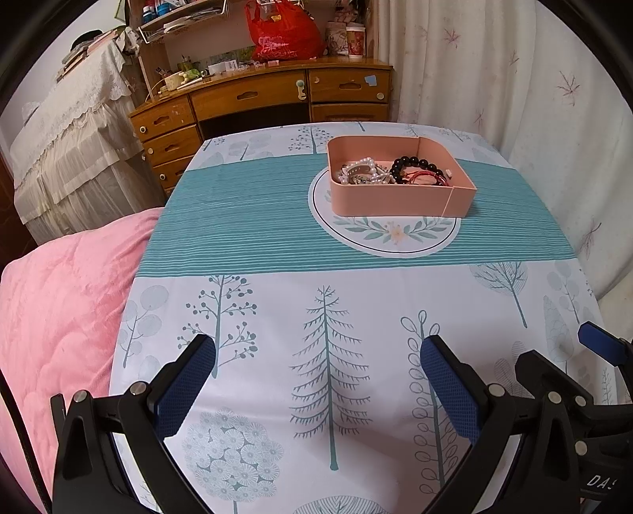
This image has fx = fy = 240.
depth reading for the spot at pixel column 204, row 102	76.0 cm.
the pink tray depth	25.5 cm.
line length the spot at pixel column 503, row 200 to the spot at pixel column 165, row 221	52.2 cm.
